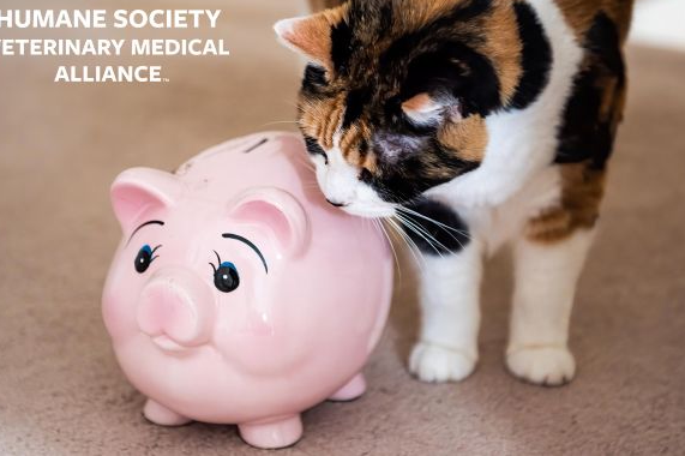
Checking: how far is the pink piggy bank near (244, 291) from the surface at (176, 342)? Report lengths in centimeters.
5
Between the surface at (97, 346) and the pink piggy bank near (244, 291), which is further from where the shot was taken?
surface at (97, 346)
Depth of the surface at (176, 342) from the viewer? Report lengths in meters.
0.94
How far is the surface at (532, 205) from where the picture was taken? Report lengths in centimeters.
104
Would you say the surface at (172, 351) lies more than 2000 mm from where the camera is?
no
